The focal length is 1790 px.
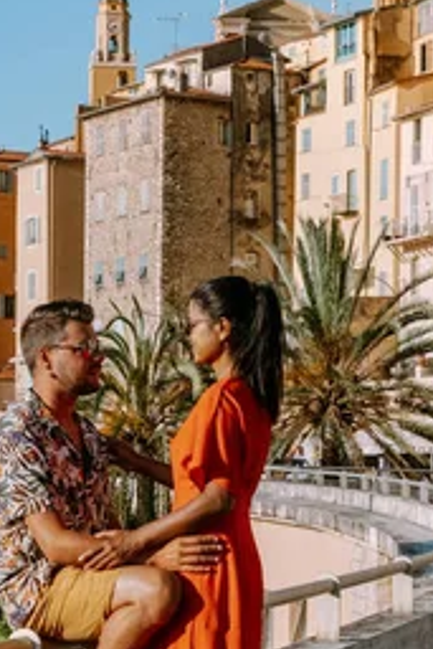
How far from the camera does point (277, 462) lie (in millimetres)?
40637

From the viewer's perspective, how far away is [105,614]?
5524mm

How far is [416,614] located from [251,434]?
227 inches

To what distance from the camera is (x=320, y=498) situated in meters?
31.9

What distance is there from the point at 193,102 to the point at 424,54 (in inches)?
395

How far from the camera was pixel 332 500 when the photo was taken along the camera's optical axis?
102 feet

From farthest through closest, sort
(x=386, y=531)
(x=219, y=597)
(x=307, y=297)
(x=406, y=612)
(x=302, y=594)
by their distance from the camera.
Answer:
(x=307, y=297) > (x=386, y=531) > (x=406, y=612) > (x=302, y=594) > (x=219, y=597)

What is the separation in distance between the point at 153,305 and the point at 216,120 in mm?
9123

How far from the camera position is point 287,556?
30122 millimetres

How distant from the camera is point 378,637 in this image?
957cm

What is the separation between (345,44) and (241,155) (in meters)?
6.58

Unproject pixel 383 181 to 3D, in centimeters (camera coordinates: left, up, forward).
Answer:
(-688, 589, 7483)

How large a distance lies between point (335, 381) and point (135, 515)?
14.8 ft

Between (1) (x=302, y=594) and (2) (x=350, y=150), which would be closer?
(1) (x=302, y=594)

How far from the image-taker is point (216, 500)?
5.35 m

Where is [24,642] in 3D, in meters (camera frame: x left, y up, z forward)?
(0.60, -0.99, 5.51)

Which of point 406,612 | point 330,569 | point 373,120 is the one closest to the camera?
point 406,612

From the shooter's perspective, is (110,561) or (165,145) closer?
(110,561)

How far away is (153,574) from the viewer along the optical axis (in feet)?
17.6

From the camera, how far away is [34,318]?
5872 millimetres

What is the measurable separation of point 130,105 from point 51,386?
74.7 m

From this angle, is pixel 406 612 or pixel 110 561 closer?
pixel 110 561

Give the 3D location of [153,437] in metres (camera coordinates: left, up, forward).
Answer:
(1.42, -2.52, 39.94)
